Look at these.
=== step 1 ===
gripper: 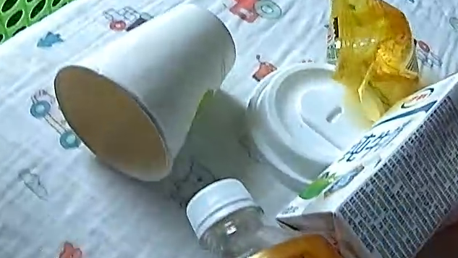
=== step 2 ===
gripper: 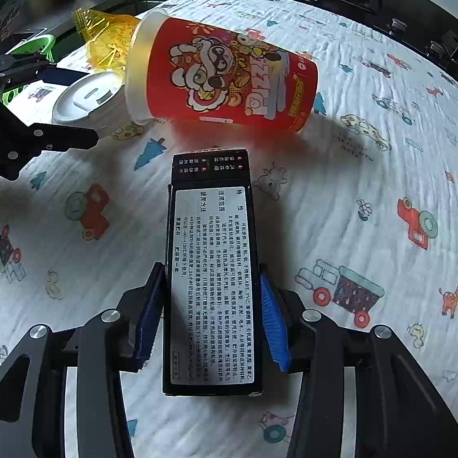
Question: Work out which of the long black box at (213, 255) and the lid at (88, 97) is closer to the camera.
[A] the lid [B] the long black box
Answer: B

